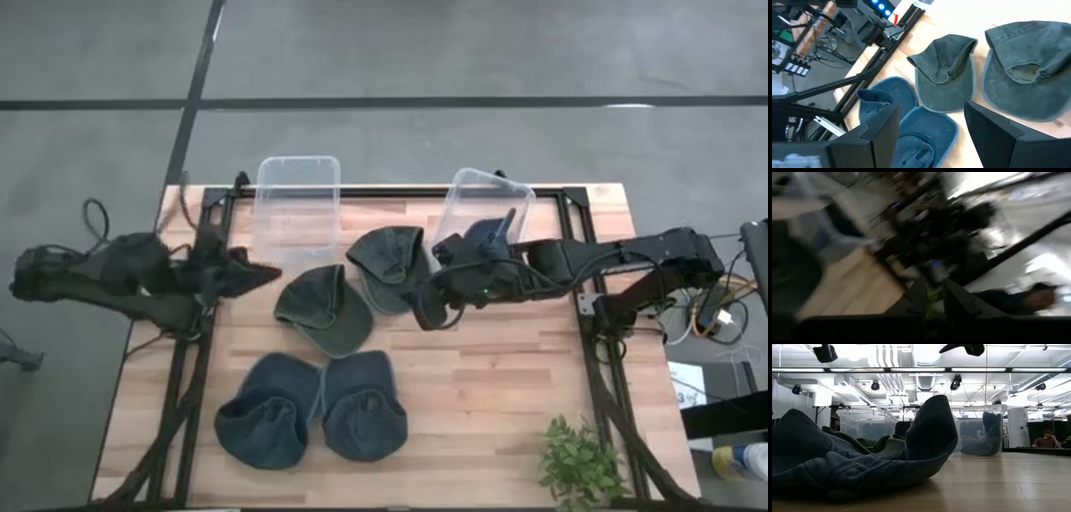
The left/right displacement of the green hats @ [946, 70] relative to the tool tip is 6.0 centimetres right.
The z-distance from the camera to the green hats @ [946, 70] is 43.6 centimetres.
